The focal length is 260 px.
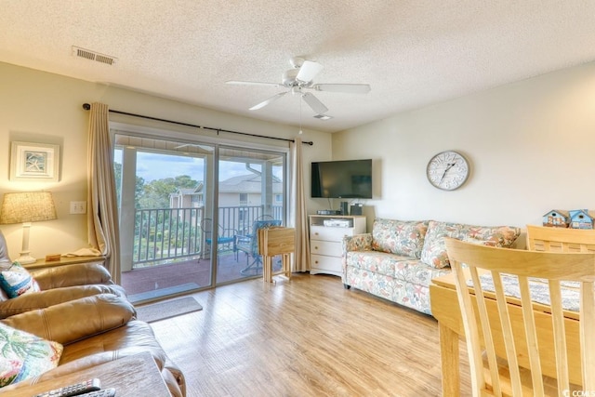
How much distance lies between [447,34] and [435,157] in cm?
176

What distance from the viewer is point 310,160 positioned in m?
4.60

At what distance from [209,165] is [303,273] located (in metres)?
2.24

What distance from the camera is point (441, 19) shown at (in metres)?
1.78

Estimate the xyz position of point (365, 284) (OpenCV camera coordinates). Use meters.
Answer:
(0.85, 1.07, 3.22)

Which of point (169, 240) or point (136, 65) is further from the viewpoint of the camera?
point (169, 240)

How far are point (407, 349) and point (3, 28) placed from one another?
151 inches

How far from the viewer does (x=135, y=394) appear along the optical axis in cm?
62

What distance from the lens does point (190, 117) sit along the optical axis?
3.36 metres

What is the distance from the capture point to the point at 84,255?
2490 millimetres

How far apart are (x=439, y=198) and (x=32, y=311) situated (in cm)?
383

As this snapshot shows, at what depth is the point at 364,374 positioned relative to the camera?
1.81 m

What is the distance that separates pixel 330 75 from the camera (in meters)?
2.57

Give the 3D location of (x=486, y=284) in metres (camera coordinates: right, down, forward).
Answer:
(0.95, 0.43, 1.30)

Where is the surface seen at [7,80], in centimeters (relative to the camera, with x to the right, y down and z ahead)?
(-259, -105, 232)

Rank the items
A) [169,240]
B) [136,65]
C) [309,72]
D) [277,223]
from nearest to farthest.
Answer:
[309,72]
[136,65]
[169,240]
[277,223]

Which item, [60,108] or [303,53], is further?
[60,108]

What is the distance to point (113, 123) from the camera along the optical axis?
284 centimetres

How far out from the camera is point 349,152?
4.61m

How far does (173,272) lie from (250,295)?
1.07m

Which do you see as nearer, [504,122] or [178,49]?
[178,49]

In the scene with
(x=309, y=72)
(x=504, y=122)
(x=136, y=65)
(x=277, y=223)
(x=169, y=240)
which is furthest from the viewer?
(x=277, y=223)

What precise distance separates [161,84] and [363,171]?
9.63 ft
